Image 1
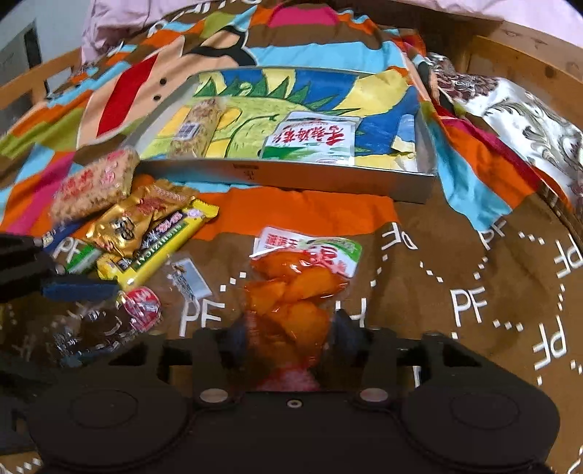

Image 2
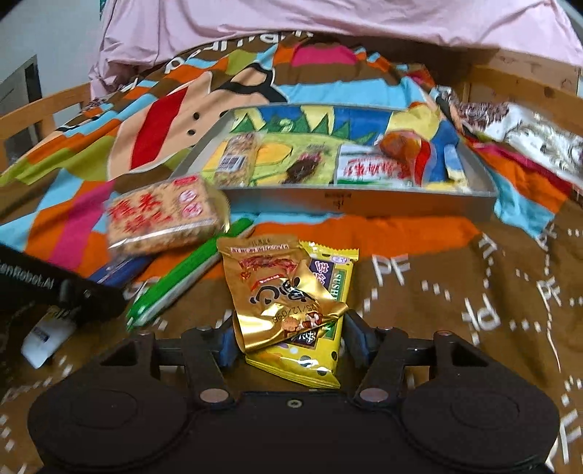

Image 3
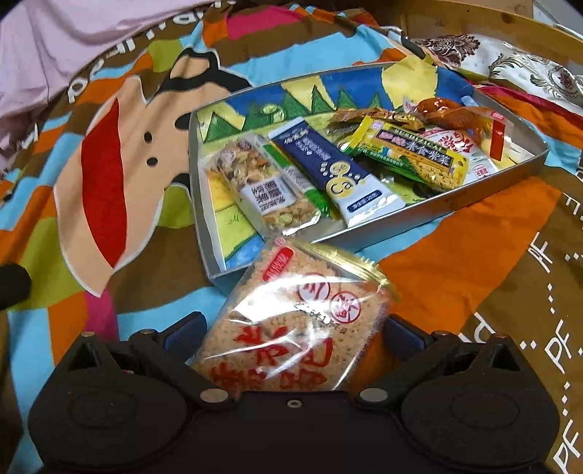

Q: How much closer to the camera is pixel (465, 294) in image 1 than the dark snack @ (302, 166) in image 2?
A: 6.0 inches.
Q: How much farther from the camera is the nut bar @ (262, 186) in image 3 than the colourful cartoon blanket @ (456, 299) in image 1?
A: 1.6 inches.
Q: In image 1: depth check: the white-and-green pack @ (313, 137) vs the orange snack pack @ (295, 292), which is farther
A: The white-and-green pack.
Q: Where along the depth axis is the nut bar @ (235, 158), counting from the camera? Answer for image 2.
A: About 11.4 inches.
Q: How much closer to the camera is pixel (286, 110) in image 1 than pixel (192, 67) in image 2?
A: 5.2 inches.
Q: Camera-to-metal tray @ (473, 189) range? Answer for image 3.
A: About 6.9 inches.
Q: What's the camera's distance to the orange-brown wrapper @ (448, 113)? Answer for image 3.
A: About 8.4 inches.
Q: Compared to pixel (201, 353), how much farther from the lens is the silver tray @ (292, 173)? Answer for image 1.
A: About 6.1 inches.
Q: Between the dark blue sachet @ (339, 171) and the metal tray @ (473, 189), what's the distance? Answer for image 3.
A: About 4.4 inches.
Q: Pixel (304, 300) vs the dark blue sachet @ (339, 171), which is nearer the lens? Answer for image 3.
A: Pixel (304, 300).
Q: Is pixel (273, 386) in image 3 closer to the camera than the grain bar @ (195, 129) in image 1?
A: Yes.
